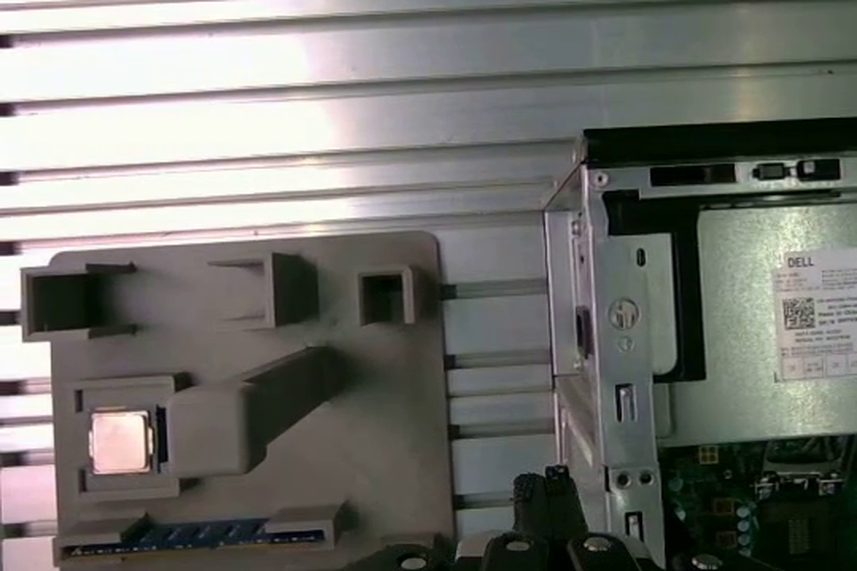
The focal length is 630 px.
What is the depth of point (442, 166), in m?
0.363
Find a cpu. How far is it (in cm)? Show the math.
Position in the image: (126, 441)
Opposite edges: (89, 442), (151, 442)
Size in pixels = 151 - 89 = 62 px
True size ≈ 3.3 cm
Depth = focal length · true size / size in pixels = 630 · 3.3 / 62 = 33.5 cm
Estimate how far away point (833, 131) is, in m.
0.195
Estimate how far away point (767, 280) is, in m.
0.204
